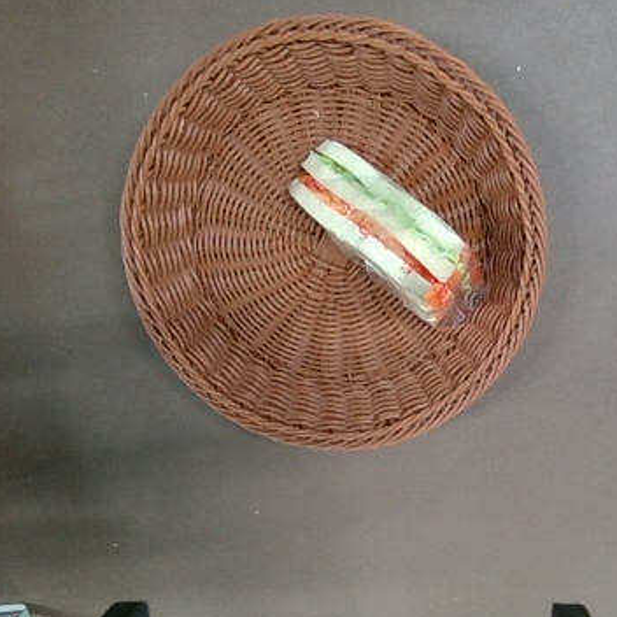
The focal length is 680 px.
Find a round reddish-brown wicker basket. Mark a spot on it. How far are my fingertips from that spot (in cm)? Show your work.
Where the fingertips would meet: pixel (355, 614), depth ≈ 16.3 cm
Round reddish-brown wicker basket: pixel (274, 326), depth ≈ 52.8 cm
Ahead = object depth − fingertip depth = 52.8 − 16.3 = 36.5 cm
Right of the fingertips ≈ -9.0 cm
Down from the fingertips ≈ -10.6 cm
Straight-line distance = √(ahead² + right² + down²) = √(36.5² + (-9.0)² + (-10.6)²) = 39.1 cm
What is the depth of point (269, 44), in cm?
42.7
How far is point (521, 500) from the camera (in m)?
0.586
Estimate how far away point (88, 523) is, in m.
0.601
